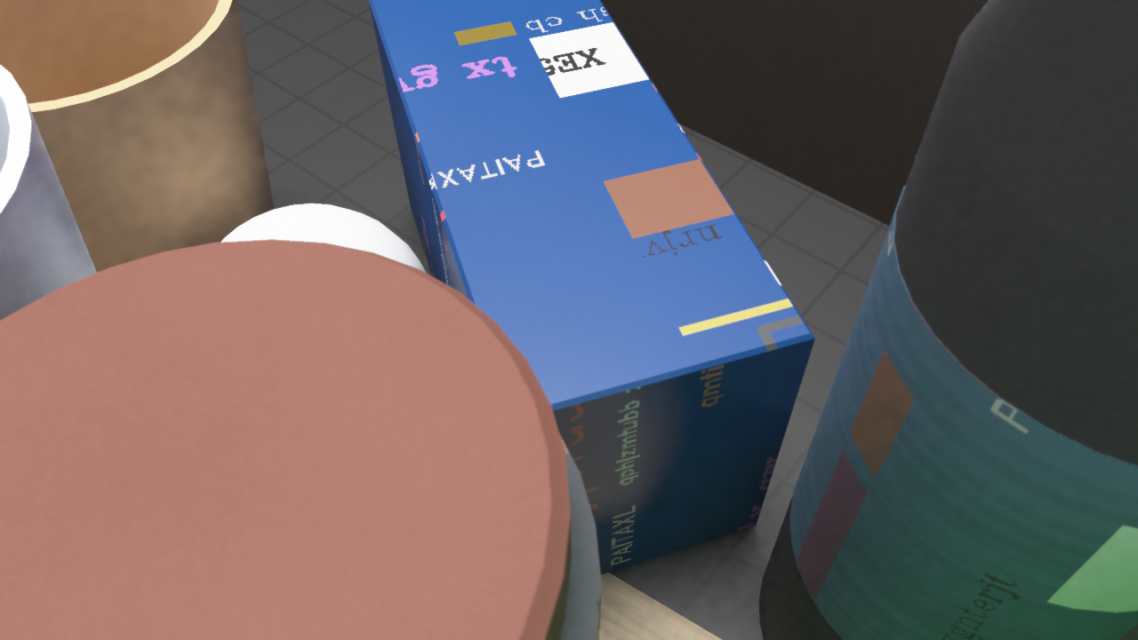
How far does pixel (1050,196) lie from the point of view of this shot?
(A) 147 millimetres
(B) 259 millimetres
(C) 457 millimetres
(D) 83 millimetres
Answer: (D)
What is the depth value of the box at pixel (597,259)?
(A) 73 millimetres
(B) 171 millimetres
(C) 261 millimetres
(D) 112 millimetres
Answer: (B)
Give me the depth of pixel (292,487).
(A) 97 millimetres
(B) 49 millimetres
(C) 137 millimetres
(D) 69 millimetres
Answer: (A)
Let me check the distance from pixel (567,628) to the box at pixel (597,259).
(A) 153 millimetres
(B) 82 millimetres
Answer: (B)
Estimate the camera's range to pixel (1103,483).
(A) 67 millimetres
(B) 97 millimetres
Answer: (B)
